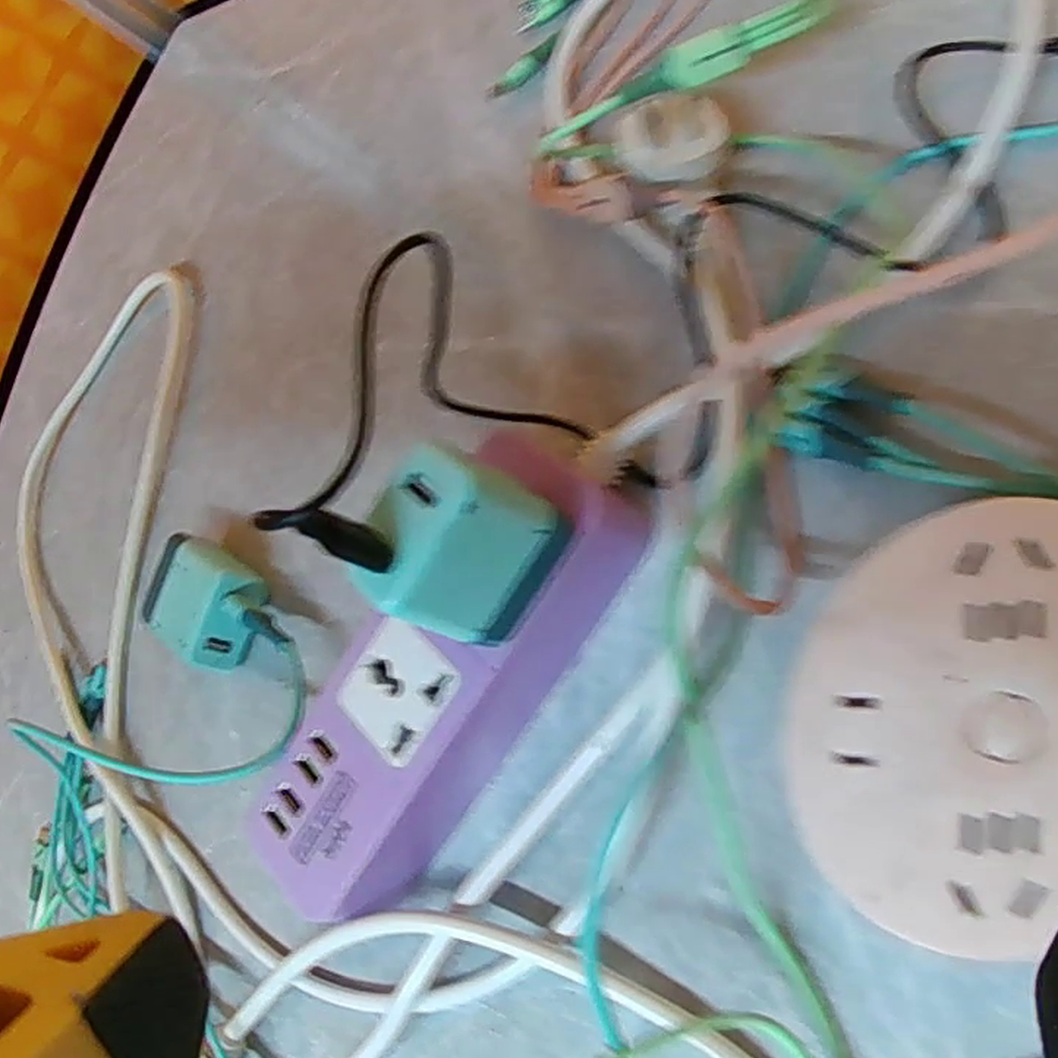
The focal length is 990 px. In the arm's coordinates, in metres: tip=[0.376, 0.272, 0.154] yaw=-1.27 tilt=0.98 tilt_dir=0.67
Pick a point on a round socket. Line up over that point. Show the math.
Round socket: pixel (1013, 724)
Where the gripper would land: (884, 899)
Offset right in the image ≈ 0.031 m
Offset up in the image ≈ 0.034 m
Image right, in the arm's axes = (cos(yaw), sin(yaw)) = (cos(-1.27), sin(-1.27)) = (0.296, -0.955)
Image up, in the arm's axes = (-sin(yaw), cos(yaw)) = (0.955, 0.296)
Move = offset right * image right + offset up * image up = 0.031 * (0.296, -0.955) + 0.034 * (0.955, 0.296) = (0.042, -0.020) m
Goal = tip + move = (0.376, 0.272) + (0.042, -0.020) = (0.418, 0.252) m
Distance to move = sqrt(0.042^2 + (-0.020)^2) = 0.047 m
Lined up to begin with (within 0.02 m)? 0.047 >= 0.02, so no
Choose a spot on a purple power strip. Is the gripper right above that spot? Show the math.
Purple power strip: pixel (545, 674)
Where the gripper would land: (884, 899)
Offset right in the image ≈ -0.098 m
Offset up in the image ≈ 0.066 m
Image right, in the arm's axes = (cos(yaw), sin(yaw)) = (cos(-1.27), sin(-1.27)) = (0.296, -0.955)
Image up, in the arm's axes = (-sin(yaw), cos(yaw)) = (0.955, 0.296)
Move = offset right * image right + offset up * image up = -0.098 * (0.296, -0.955) + 0.066 * (0.955, 0.296) = (0.034, 0.113) m
Goal = tip + move = (0.376, 0.272) + (0.034, 0.113) = (0.410, 0.385) m
Distance to move = sqrt(0.034^2 + 0.113^2) = 0.118 m
Lined up (within 0.02 m)? 0.118 >= 0.02, so no
